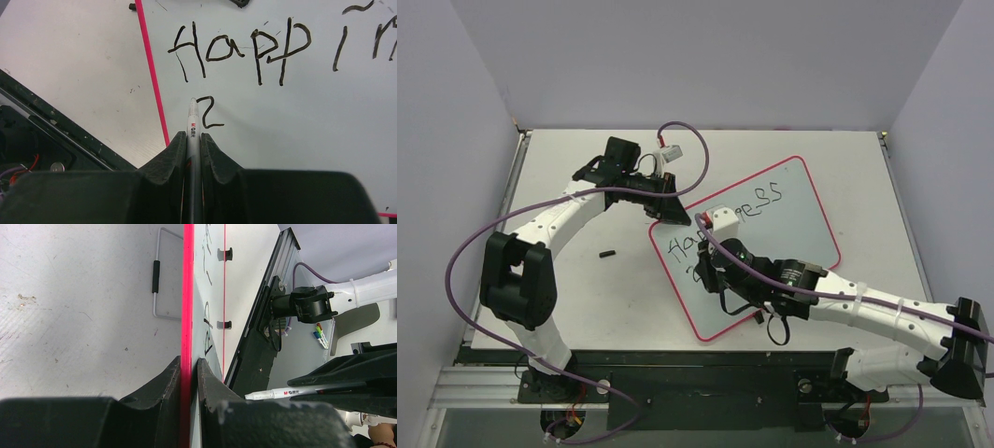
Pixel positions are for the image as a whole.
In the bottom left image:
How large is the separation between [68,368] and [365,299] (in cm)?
55.8

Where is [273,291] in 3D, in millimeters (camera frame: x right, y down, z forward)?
(215, -132, 572)

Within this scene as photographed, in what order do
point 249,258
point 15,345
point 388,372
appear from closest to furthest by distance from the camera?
1. point 388,372
2. point 15,345
3. point 249,258

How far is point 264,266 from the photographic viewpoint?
0.563 meters

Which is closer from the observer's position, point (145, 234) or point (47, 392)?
point (47, 392)

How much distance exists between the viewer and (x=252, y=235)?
0.529 m

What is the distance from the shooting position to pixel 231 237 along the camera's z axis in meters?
0.470

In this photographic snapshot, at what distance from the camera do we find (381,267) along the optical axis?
0.676 m

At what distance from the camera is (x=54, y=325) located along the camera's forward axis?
23.9 cm

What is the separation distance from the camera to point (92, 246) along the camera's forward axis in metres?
0.269

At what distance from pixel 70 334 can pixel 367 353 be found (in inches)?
13.15

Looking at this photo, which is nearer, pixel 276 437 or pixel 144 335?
pixel 276 437

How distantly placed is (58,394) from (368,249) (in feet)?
2.918

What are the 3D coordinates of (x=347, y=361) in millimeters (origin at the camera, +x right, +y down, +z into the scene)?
(158, 24, 211)

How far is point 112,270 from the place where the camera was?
28.6 cm

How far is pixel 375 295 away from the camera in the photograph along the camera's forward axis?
1.359ft

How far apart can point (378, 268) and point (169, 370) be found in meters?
0.892

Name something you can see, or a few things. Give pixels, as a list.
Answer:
- wire stand (156, 270)
